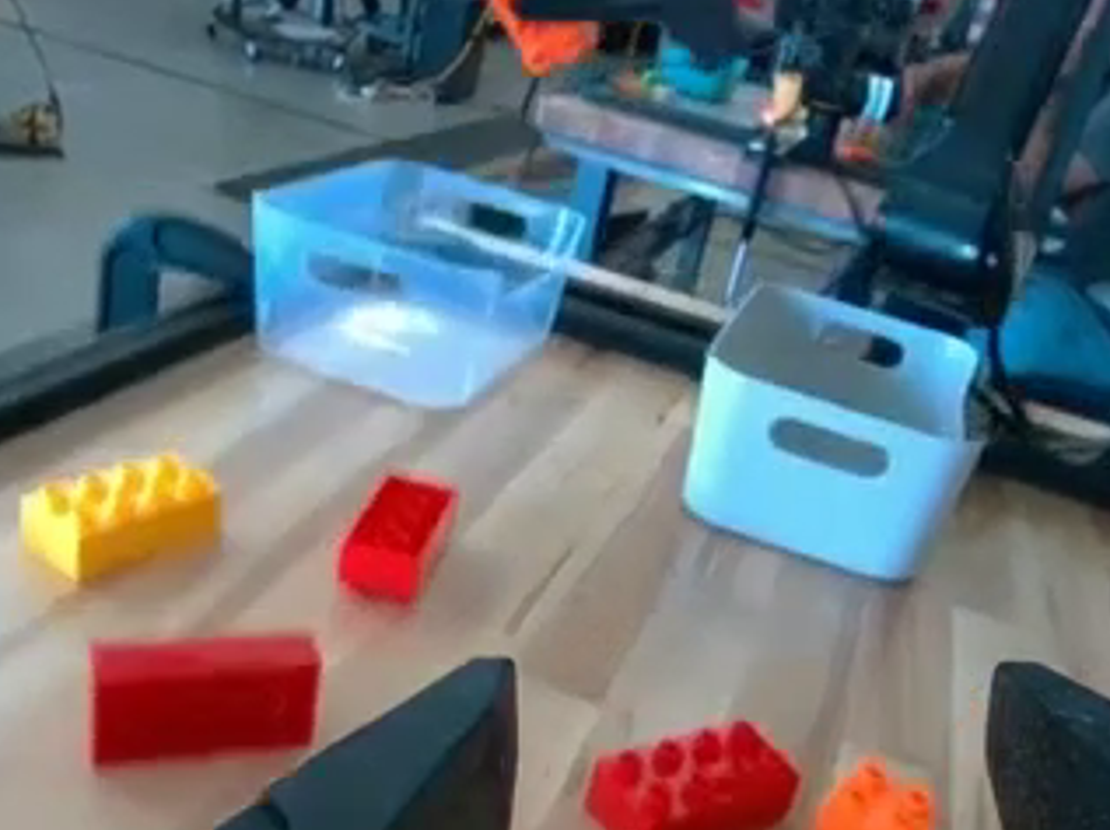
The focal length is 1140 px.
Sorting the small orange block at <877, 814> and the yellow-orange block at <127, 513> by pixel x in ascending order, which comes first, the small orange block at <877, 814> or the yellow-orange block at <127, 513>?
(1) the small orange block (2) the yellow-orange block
(2) the yellow-orange block

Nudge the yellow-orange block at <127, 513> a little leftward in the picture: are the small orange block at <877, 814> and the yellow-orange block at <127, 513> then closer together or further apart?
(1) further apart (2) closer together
(1) further apart

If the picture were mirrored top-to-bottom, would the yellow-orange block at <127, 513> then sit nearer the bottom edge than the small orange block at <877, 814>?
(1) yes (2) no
(1) yes

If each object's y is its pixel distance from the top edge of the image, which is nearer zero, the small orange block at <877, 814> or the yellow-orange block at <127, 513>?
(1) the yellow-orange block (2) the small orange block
(1) the yellow-orange block

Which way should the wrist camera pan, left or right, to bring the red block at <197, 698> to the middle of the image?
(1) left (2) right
(1) left

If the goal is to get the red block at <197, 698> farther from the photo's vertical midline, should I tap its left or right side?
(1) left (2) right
(2) right

